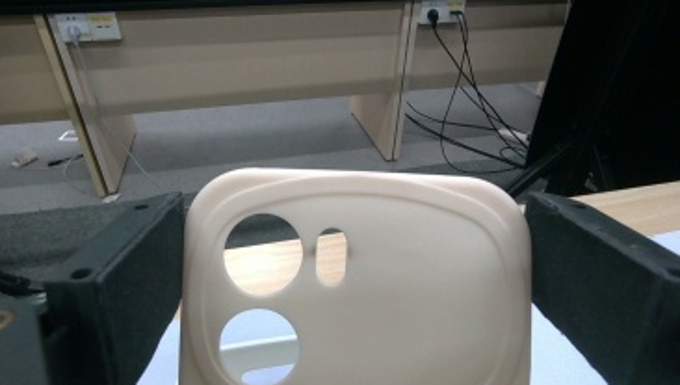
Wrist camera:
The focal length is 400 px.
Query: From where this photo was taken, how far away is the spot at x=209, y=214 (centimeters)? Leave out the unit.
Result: 9.0
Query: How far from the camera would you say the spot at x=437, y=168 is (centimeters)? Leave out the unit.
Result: 173.9
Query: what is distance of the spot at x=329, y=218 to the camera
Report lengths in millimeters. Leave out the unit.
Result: 91
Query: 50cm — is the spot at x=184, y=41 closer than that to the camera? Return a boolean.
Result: false
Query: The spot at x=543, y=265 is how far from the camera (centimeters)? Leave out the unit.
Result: 9.3
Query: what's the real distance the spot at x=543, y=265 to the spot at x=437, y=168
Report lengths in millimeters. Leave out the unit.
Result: 1691
